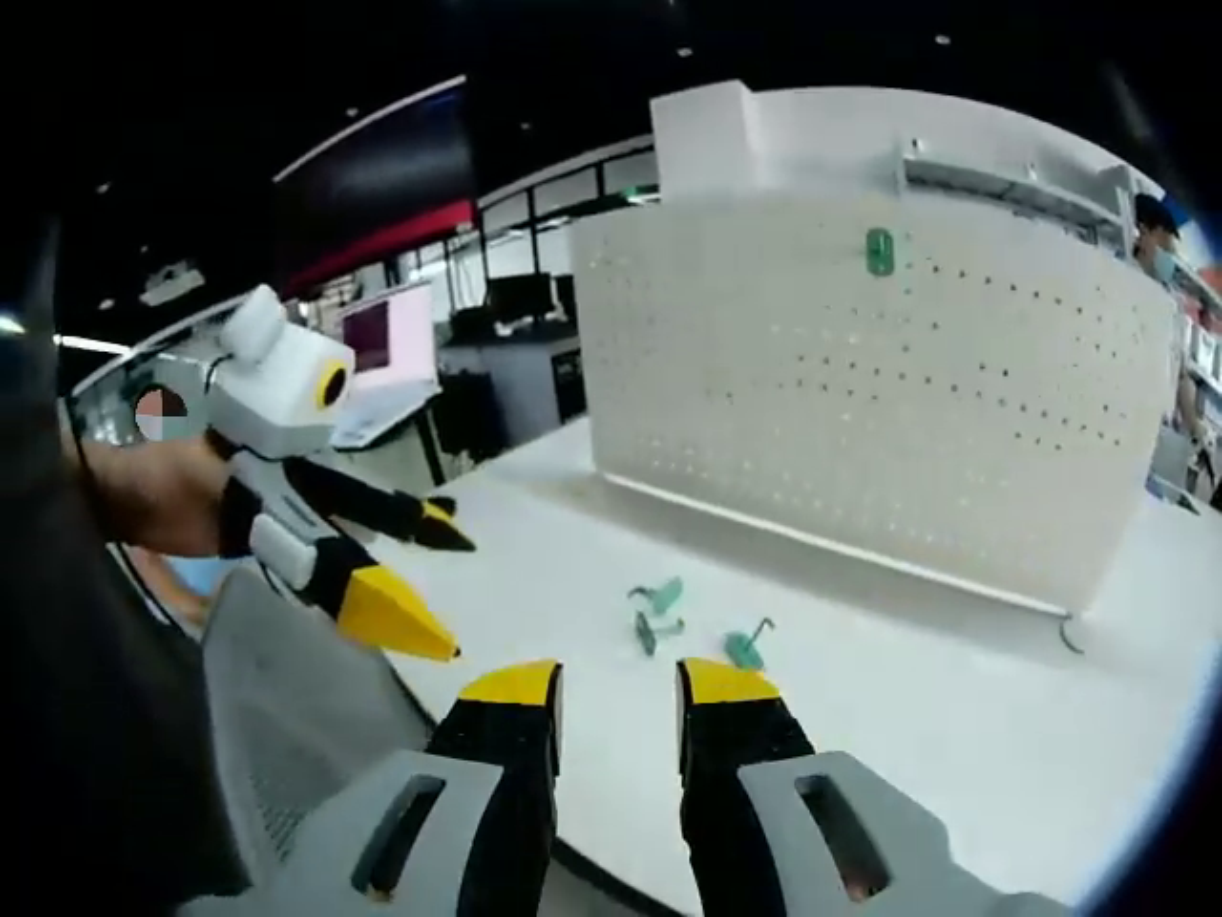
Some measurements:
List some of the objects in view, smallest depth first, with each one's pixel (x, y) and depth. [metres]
- green hook: [879, 243]; 0.253 m
- green hook: [741, 650]; 0.298 m
- green hook: [648, 637]; 0.317 m
- green hook: [661, 598]; 0.363 m
- black computer monitor: [512, 298]; 2.759 m
- black computer monitor: [474, 325]; 2.771 m
- black computer monitor: [564, 283]; 3.713 m

